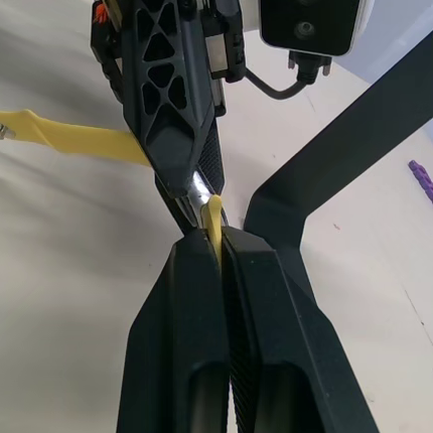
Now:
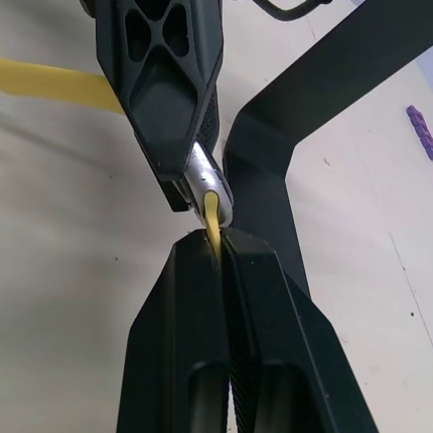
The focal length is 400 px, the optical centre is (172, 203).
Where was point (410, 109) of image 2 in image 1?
[412, 163]
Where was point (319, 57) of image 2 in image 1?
[319, 148]
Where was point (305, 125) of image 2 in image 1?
[313, 201]
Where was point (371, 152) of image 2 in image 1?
[378, 211]
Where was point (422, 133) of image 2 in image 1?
[426, 186]
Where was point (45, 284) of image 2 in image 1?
[109, 363]
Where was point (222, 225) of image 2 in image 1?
on the gripper
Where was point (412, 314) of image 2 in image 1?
out of view
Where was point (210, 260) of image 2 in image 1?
on the gripper
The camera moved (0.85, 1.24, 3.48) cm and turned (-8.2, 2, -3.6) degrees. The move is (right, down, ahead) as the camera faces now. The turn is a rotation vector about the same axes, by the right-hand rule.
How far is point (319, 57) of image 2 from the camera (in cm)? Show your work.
Same point in image 1: (319, 148)
Lens distortion: small
Corrected for the turn = (319, 148) rotated by (8.2, -2, 3.6) degrees = (312, 98)
Shift in y = 98 - 57 = 41 px
Pixels from centre = 98 - 203 = -105 px
Depth = (focal length · move down - pixels from centre · move ahead) / shift = (400 · 1.24 - (-105) · 3.48) / 41 = (496 - (-365.4)) / 41 = 861.4 / 41 = 21.0 cm
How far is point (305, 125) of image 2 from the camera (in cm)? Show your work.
Same point in image 1: (313, 201)
Lens distortion: small
Corrected for the turn = (313, 201) rotated by (8.2, -2, 3.6) degrees = (300, 152)
Shift in y = 152 - 125 = 27 px
Pixels from centre = 152 - 203 = -51 px
Depth = (focal length · move down - pixels from centre · move ahead) / shift = (400 · 1.24 - (-51) · 3.48) / 27 = (496 - (-177.48)) / 27 = 673.48 / 27 = 24.9 cm
